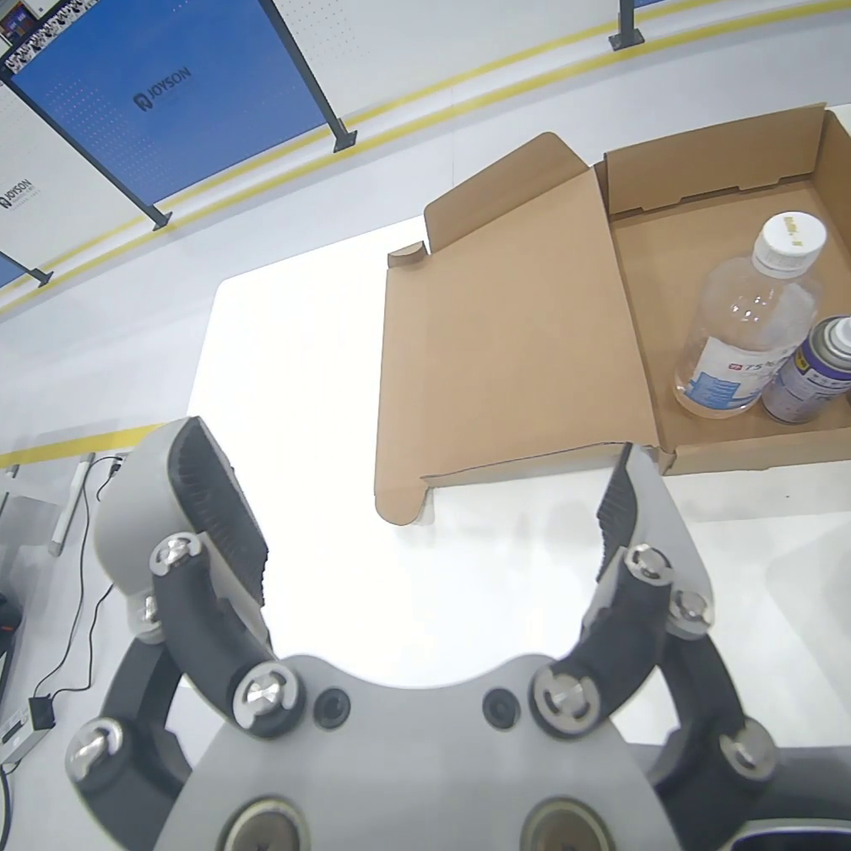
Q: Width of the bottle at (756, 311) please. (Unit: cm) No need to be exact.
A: 6 centimetres
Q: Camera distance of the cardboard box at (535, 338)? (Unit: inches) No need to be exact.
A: 15 inches
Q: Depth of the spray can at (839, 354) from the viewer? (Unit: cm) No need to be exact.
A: 24 centimetres
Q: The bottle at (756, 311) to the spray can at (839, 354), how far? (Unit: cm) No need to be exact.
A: 7 centimetres
